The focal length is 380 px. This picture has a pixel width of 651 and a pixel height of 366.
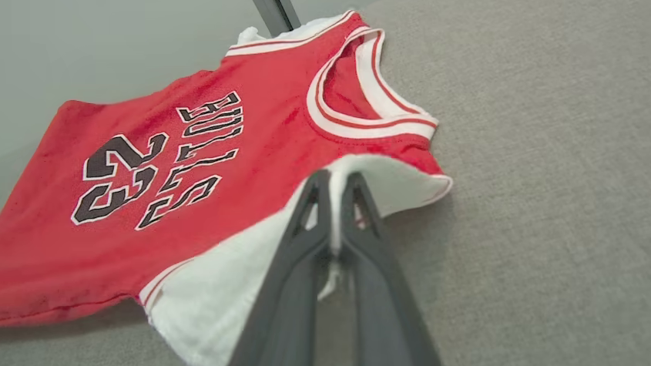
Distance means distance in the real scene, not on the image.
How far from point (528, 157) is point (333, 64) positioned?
0.179 metres

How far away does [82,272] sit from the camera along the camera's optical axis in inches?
9.77

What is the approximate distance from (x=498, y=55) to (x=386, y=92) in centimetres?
8.7

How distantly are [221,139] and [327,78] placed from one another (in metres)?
0.102

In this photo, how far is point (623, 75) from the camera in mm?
216

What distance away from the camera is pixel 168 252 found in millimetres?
242

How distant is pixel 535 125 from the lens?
0.217m

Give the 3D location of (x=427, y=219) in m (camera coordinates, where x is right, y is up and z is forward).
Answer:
(0.055, -0.020, 0.204)

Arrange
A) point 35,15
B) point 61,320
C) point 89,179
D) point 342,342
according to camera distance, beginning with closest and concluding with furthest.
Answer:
point 342,342 < point 61,320 < point 89,179 < point 35,15

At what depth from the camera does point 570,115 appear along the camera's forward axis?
0.212 meters

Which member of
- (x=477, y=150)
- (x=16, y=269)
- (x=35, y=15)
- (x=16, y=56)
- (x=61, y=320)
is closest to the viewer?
(x=477, y=150)

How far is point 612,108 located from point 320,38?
10.30 inches

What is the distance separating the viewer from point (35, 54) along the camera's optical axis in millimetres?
738

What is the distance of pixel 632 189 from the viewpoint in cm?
17.6

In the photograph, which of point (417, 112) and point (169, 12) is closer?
point (417, 112)

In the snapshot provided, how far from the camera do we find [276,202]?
240 millimetres

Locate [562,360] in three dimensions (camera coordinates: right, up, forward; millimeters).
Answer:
(96, -72, 151)

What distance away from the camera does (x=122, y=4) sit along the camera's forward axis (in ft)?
2.197

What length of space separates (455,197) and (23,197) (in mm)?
395

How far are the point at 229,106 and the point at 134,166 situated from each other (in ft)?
0.321

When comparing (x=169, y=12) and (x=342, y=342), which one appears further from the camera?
(x=169, y=12)

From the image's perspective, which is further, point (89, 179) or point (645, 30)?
point (89, 179)

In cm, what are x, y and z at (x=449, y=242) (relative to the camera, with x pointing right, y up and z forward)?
(6.4, -3.0, 19.3)
